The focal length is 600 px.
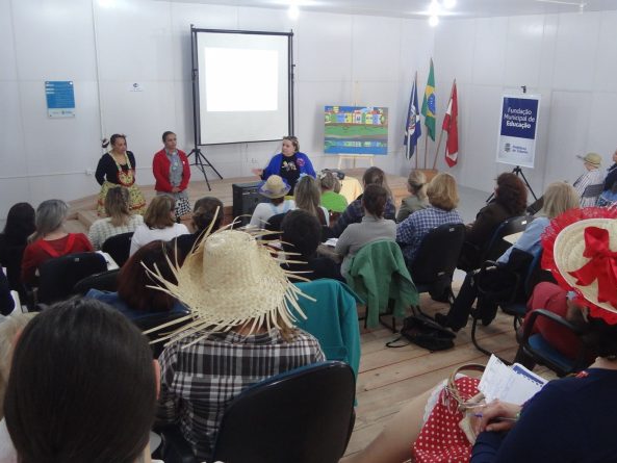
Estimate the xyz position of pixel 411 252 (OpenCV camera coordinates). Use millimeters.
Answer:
(711, 144, 4105)

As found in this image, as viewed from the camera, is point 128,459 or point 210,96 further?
point 210,96

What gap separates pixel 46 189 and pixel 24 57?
1668mm

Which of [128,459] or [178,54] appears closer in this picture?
[128,459]

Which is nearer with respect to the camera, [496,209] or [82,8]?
[496,209]

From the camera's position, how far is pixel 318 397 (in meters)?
1.84

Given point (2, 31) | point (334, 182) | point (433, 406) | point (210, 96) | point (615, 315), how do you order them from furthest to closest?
point (210, 96)
point (2, 31)
point (334, 182)
point (433, 406)
point (615, 315)

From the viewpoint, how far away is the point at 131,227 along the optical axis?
4590 mm

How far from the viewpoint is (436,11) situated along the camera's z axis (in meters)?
8.57

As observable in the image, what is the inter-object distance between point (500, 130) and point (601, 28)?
199 cm

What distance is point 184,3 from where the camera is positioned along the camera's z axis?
845cm

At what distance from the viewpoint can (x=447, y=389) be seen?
6.45 ft

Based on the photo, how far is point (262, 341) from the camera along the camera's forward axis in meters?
1.90

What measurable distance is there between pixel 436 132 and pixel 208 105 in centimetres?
432

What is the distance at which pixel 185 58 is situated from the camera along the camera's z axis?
8.66 m

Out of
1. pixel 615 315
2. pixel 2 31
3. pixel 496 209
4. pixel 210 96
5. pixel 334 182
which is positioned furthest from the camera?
pixel 210 96

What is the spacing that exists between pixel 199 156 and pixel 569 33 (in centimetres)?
561

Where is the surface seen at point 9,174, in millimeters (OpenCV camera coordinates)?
(-3761, -723, 7871)

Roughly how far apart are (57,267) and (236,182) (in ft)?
18.3

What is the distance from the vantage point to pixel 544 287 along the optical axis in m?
2.89

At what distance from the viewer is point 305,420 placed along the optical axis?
186cm

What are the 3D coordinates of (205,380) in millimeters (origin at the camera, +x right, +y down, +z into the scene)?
(-313, 455, 1861)

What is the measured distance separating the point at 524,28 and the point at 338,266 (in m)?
6.80
